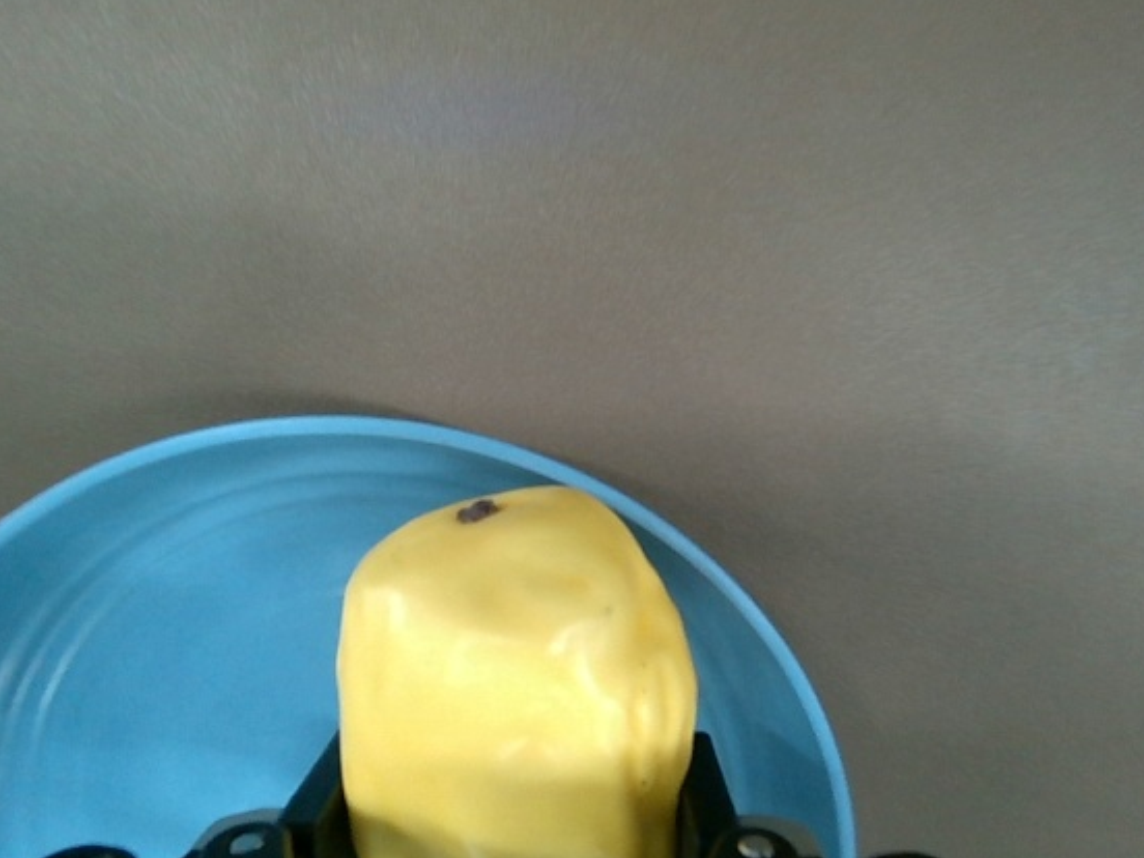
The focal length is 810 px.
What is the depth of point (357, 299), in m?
0.159
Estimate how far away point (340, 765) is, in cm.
13.8
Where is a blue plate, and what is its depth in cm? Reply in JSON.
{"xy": [98, 620], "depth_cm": 16.2}
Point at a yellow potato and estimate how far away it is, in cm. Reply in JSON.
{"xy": [517, 643], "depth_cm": 11.8}
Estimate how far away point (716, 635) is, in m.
0.166
